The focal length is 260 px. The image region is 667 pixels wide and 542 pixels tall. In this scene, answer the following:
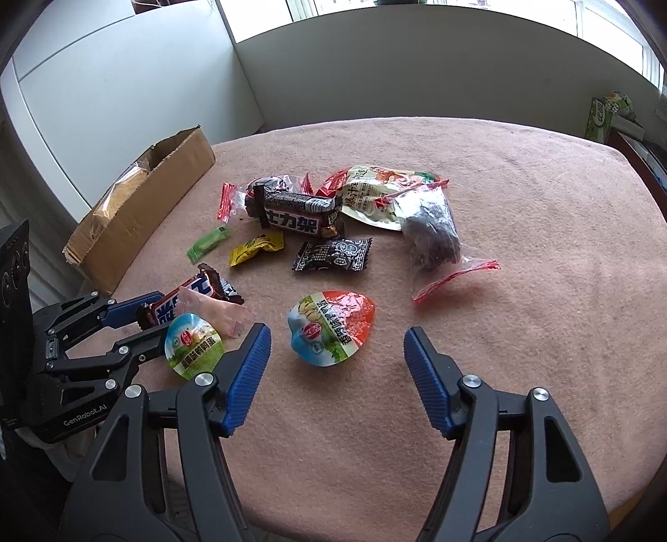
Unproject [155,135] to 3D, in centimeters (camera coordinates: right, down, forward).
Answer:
(-38.2, -27.3, 40.0)

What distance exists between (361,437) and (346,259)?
0.104 m

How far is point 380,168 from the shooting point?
21.8 centimetres

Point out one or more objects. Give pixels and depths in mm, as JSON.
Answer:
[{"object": "black sachet", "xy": [332, 254], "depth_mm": 165}, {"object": "pouch", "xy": [371, 194], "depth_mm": 191}, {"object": "bag", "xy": [432, 234], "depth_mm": 134}, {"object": "red-and-blue egg pack", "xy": [329, 327], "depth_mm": 124}]

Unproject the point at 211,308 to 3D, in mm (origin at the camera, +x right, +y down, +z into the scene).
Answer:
(-80, 29, 152)

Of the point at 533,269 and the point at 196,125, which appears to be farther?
the point at 196,125

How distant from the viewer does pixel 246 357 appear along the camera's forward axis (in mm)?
89

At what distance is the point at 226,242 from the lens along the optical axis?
0.703 feet

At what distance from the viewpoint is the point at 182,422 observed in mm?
51

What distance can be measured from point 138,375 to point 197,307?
9.1cm

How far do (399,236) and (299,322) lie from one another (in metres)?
0.092

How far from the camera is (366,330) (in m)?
0.128

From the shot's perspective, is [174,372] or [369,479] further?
[174,372]

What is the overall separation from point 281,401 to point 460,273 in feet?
0.394

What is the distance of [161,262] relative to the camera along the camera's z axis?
8.71 inches

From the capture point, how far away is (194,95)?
46.7 centimetres

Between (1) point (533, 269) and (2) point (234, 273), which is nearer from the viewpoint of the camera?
(1) point (533, 269)

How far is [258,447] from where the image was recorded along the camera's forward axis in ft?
0.353
